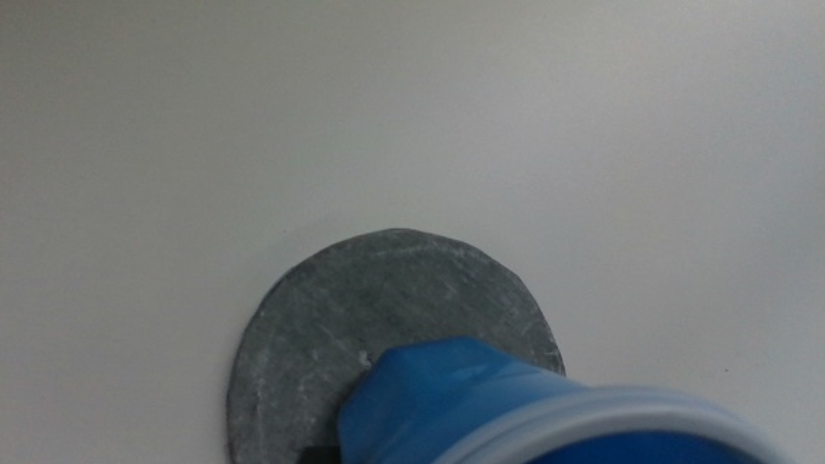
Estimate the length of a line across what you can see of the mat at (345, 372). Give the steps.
Physical size ≈ 8.8 cm
Opposite edges: (227, 446), (508, 271)
Size in pixels = √((508 − 227)² + (446 − 271)²) = 331 px
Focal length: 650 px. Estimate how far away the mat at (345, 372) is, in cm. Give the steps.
Distance = focal length × physical size ÷ size in pixels = 650 × 8.8 ÷ 331 = 17.3 cm
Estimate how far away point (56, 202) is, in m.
0.165
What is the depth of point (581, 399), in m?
0.173
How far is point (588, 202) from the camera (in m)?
0.183
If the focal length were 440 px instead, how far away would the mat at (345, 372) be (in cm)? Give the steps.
Distance = focal length × physical size ÷ size in pixels = 440 × 8.8 ÷ 331 = 11.7 cm
